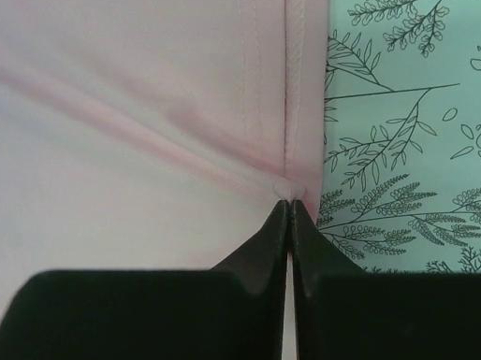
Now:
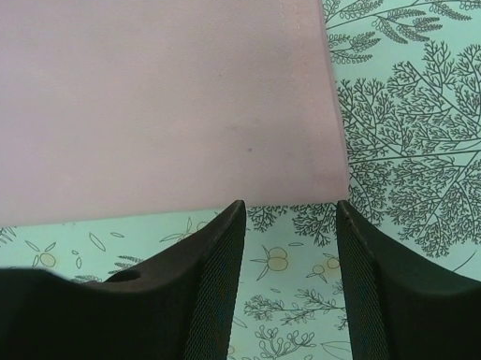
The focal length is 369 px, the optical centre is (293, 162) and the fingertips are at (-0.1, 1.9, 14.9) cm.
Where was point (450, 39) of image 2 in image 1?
out of view
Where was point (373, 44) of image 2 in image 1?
[408, 241]
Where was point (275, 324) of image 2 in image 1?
out of view
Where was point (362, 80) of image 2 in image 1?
[393, 271]
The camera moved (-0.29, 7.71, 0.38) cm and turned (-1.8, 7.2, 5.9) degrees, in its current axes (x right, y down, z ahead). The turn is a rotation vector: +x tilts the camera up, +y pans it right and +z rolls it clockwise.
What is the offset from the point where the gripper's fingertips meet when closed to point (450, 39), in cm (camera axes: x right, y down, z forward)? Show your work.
Same point in image 1: out of view, so can't triangulate
Depth ≈ 15.9 cm
Right of the camera = (x − centre x) × depth / focal length = (450 − 293) × 15.9 / 369 = 6.8 cm
Down from the camera = (y − centre y) × depth / focal length = (39 − 162) × 15.9 / 369 = -5.3 cm
Offset = (right, down, depth) − fingertips = (6.8, -5.3, 15.9) − (-0.1, 1.9, 14.9) = (6.9, -7.2, 1.0) cm
Is that point where the fingertips would close? no
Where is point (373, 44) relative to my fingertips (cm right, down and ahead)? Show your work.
Same point in image 1: (408, 241)
Lens distortion: small
Without the rotation = (408, 241) rotated by (1.8, -7.2, -5.9) degrees = (365, 217)
Disparity in y = 217 − 44 = 173 px
Pixels from centre = 217 − 162 = 55 px
Depth = (focal length × move down − pixels from centre × move ahead) / disparity = (369 × 7.71 − 55 × 0.38) / 173 = (2844.99 − 20.9) / 173 = 2824.09 / 173 = 16.3 cm
Right of the camera = (x − centre x) × depth / focal length = (373 − 293) × 16.3 / 369 = 3.5 cm
Down from the camera = (y − centre y) × depth / focal length = (44 − 162) × 16.3 / 369 = -5.2 cm
Offset = (right, down, depth) − fingertips = (3.5, -5.2, 16.3) − (-0.1, 1.9, 14.9) = (3.6, -7.1, 1.4) cm
Is that point where the fingertips would close? no
